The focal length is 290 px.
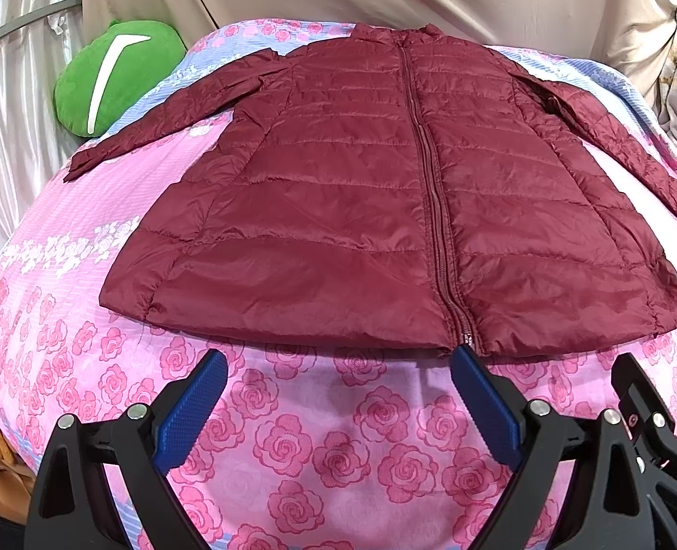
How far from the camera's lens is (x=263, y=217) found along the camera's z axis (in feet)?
0.653

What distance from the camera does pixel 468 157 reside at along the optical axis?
0.234 meters

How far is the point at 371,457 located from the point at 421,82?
0.469 m

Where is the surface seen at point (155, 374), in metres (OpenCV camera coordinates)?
(-0.124, 0.069, 0.163)

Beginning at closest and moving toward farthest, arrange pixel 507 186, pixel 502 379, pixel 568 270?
pixel 502 379, pixel 568 270, pixel 507 186

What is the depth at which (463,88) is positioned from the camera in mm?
351

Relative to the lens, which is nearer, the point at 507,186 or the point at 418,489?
the point at 418,489

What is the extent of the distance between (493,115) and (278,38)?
1.640 feet

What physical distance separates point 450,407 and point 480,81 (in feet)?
1.531

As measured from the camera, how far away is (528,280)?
0.149 metres

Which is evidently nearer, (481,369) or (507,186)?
(481,369)

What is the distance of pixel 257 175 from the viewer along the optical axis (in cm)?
24.1

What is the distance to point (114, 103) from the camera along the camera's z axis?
0.440m

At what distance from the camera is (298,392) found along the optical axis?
15.6cm

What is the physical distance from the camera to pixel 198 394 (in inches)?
3.36

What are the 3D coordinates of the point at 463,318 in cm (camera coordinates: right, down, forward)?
(6.1, 2.2, 13.3)

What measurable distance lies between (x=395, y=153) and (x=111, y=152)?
477 millimetres

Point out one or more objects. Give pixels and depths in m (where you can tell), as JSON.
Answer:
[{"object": "green cushion", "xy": [115, 74]}, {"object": "dark red quilted jacket", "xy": [386, 184], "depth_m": 0.222}, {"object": "pink rose-print bedsheet", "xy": [329, 446], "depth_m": 0.138}]
